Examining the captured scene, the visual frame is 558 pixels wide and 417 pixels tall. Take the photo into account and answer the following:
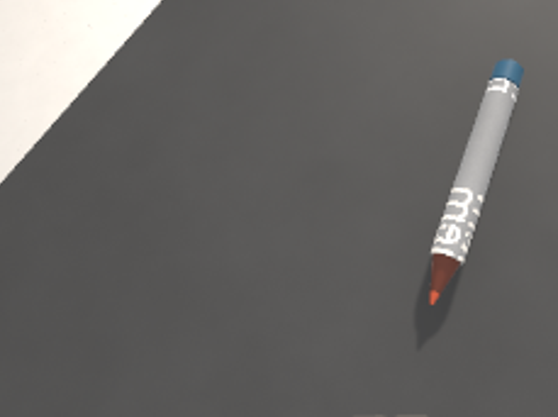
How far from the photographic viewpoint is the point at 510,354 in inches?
6.97

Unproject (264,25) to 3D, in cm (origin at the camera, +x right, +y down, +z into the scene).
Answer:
(-0.5, -8.7, 25.6)

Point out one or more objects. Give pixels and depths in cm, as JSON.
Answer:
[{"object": "marker", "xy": [473, 174], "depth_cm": 19.0}]

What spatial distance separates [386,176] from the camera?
0.213m

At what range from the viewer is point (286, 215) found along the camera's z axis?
0.720 feet

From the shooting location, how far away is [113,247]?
235 mm

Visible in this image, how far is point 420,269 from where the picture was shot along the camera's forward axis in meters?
0.197

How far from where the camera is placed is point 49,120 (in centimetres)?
140.3

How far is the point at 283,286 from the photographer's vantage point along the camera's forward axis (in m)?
0.209

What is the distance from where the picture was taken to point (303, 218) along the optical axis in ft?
0.712

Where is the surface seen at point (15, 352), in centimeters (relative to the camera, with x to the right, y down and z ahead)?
(-9.7, 5.5, 23.0)
